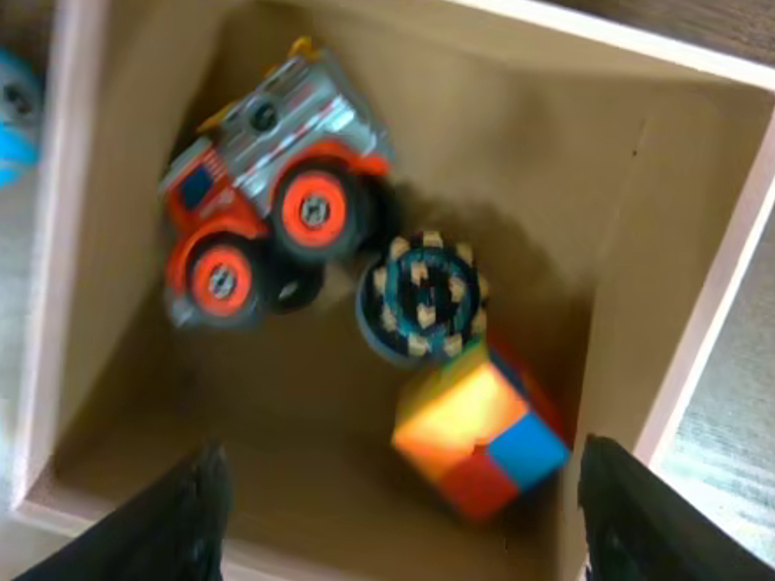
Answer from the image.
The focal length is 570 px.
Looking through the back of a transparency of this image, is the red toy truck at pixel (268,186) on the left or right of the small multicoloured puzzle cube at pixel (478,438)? right
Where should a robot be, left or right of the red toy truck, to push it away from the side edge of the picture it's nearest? left
